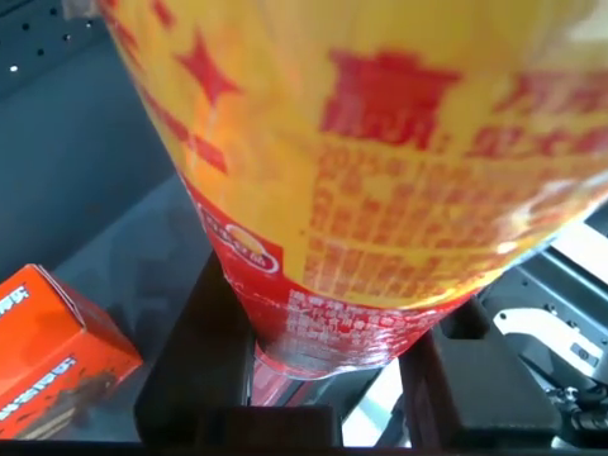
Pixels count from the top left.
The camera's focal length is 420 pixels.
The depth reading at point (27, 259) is 0.27 m.
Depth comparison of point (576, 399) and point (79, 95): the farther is point (576, 399).
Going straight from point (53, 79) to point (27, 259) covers 0.16 m.
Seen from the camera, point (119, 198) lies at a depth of 0.30 m.
